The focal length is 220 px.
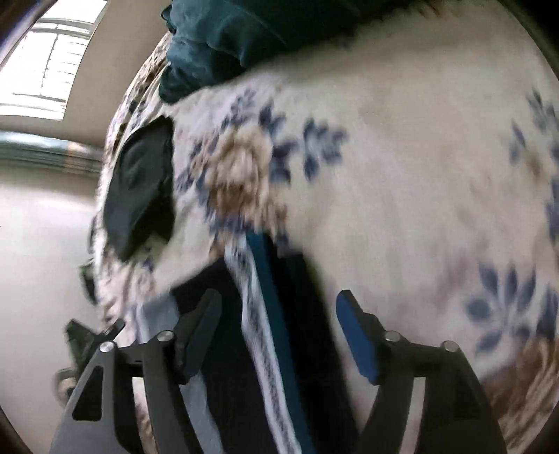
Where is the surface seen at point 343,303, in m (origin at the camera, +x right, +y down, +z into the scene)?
(0.034, 0.032, 0.098)

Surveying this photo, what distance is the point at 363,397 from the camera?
0.134 metres

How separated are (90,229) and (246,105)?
6.084ft

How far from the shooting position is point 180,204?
0.295 metres

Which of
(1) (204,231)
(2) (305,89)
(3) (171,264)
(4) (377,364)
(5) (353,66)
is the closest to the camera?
(4) (377,364)

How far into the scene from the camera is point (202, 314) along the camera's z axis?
89 millimetres

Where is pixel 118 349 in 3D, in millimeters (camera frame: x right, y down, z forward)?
(-63, 45, 60)

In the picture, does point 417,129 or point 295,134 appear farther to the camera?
point 295,134

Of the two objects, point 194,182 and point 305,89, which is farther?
point 194,182

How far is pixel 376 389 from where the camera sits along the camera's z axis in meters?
0.129

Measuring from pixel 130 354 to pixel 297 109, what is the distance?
22.5cm

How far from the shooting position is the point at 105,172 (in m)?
0.748

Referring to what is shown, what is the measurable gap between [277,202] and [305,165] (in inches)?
1.68

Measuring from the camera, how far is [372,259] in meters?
0.143

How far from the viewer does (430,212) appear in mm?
119

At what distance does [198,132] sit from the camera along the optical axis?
0.280 meters

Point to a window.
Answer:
(48, 66)

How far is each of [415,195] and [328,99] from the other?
0.116m
